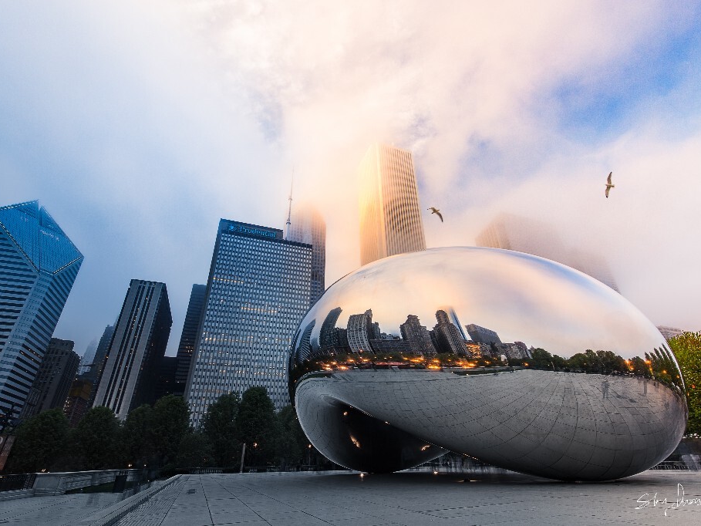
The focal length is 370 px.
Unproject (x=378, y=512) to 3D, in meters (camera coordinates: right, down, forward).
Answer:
(0.36, 3.21, 4.67)

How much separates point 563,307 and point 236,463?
44.3 meters

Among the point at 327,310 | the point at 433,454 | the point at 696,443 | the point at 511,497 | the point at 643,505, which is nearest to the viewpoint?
the point at 643,505

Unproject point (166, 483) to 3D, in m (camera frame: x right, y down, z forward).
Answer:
(-6.87, 8.30, 13.72)

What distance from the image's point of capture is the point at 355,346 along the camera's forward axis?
26.7 feet

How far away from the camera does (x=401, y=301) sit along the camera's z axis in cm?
809

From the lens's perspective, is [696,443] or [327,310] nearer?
[327,310]

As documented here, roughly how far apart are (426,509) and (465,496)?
176 cm

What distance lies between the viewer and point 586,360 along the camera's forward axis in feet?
23.8

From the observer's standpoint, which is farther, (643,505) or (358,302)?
(358,302)

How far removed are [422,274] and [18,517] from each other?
344 inches

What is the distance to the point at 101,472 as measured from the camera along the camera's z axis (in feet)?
40.8

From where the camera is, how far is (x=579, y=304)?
25.7ft

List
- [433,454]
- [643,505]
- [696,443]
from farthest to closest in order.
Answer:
1. [696,443]
2. [433,454]
3. [643,505]

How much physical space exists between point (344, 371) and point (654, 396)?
258 inches

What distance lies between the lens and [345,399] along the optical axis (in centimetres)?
876

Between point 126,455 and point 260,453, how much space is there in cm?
1476

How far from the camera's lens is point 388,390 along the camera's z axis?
7923mm

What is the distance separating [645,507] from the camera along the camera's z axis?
464cm

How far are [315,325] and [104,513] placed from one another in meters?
5.16

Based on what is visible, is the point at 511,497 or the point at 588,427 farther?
the point at 588,427

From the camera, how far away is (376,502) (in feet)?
18.5

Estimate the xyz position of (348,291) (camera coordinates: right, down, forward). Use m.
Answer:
(-0.03, 0.75, 9.08)
